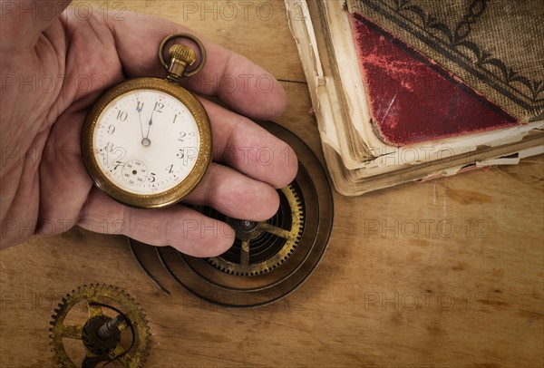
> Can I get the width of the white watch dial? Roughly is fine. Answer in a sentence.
I'd say 4 centimetres.
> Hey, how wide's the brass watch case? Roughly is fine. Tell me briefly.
Around 5 centimetres, I'd say.
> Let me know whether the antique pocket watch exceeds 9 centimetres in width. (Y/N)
N
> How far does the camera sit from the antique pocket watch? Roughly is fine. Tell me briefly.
Roughly 31 centimetres.
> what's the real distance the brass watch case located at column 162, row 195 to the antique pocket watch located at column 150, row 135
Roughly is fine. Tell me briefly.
Straight line: 2 centimetres.
